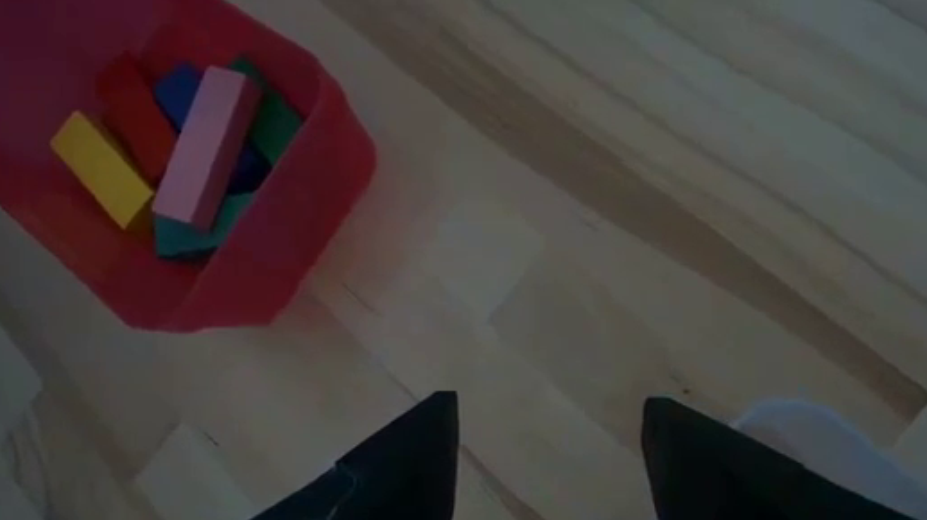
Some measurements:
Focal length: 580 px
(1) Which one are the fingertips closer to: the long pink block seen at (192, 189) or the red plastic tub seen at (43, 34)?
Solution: long pink block
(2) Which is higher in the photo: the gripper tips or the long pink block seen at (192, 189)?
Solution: the long pink block seen at (192, 189)
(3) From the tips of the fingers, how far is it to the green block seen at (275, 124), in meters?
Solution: 0.237
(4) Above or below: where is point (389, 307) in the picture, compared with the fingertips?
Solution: above
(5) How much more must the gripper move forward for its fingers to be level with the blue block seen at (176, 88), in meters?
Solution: 0.221
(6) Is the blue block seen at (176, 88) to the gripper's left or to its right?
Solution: left
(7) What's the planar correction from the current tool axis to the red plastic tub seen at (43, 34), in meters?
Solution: left 0.239 / up 0.085
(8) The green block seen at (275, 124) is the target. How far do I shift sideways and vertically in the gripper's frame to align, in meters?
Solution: left 0.121 / up 0.044
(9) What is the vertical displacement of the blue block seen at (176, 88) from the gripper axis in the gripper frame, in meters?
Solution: up 0.060
